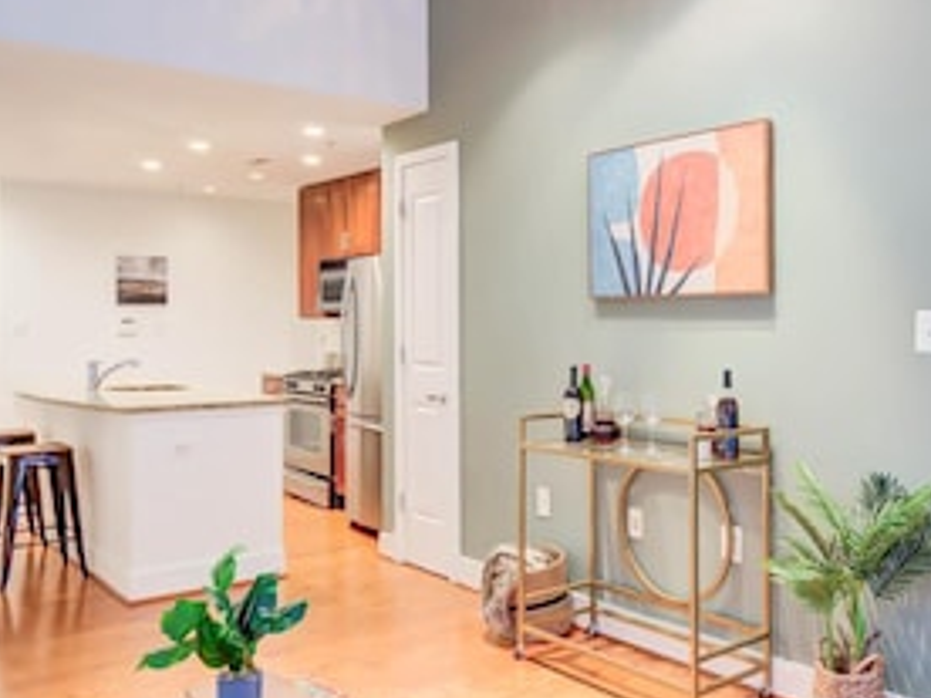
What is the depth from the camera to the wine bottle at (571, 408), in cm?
363.5
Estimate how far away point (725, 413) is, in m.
3.142
